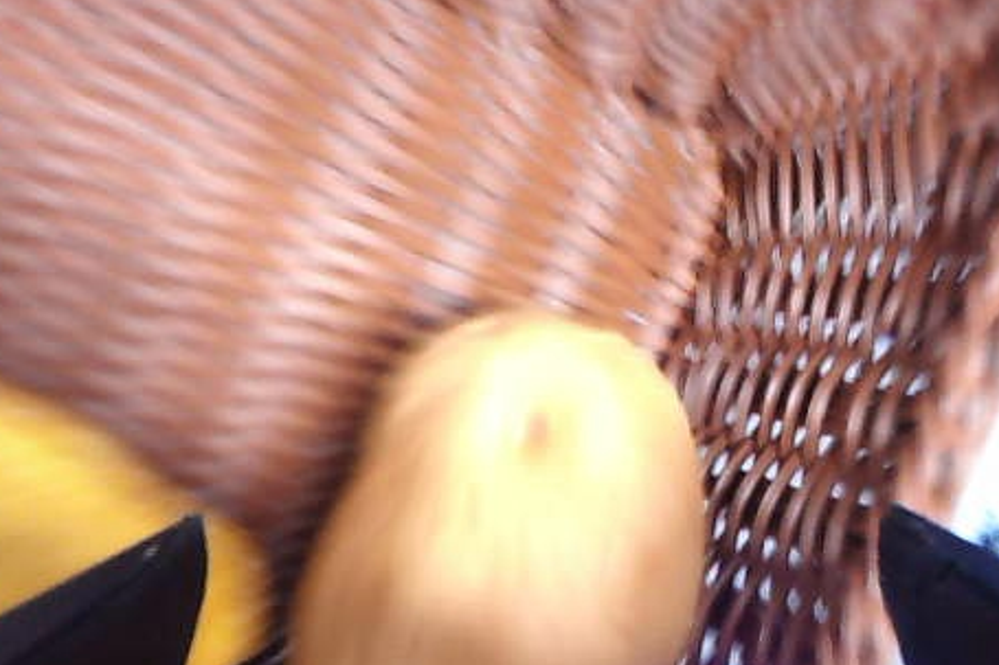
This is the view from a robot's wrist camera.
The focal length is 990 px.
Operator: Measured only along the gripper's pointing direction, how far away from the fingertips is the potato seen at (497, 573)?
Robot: About 4.1 centimetres along the axis.
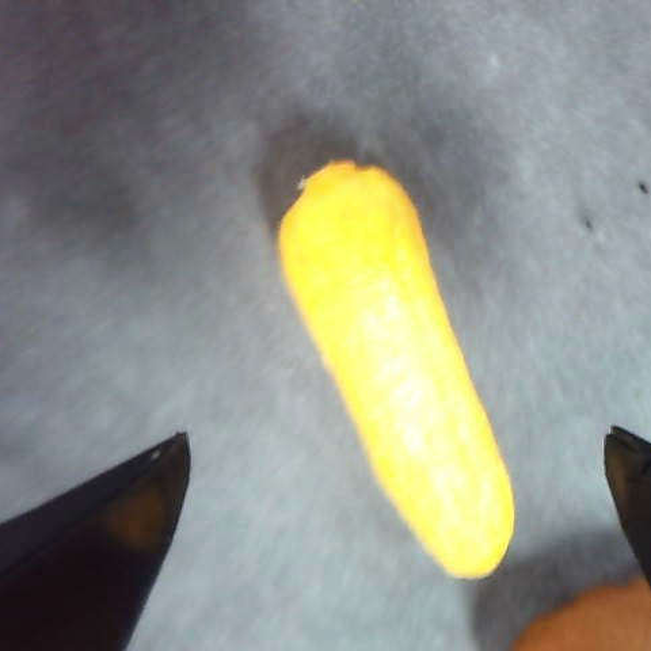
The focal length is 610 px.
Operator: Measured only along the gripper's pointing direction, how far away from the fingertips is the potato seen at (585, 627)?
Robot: About 5.9 centimetres along the axis.
